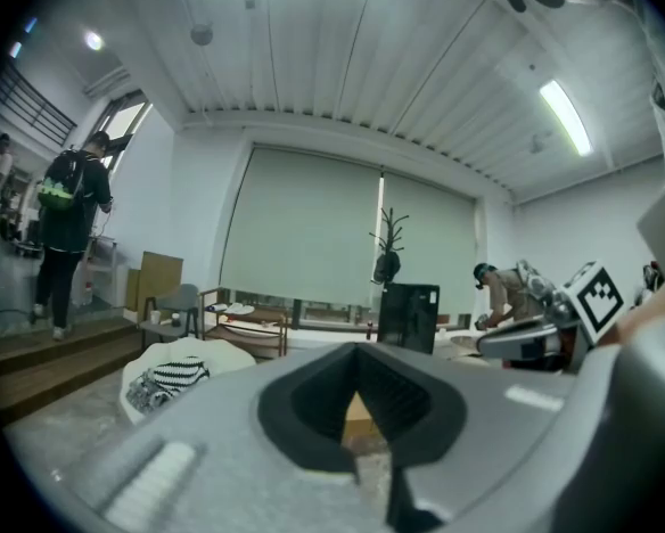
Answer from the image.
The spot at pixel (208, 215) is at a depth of 1513 millimetres.
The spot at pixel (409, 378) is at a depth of 75 millimetres.
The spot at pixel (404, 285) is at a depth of 1371 millimetres.
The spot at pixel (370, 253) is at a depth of 1891 millimetres.
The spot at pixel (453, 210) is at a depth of 2027 millimetres.
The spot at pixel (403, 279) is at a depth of 1890 millimetres.
